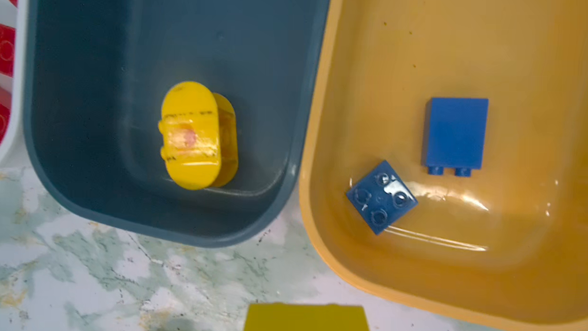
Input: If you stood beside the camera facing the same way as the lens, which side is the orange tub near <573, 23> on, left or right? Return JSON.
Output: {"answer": "right"}
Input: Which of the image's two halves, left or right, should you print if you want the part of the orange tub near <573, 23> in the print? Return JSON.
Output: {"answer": "right"}
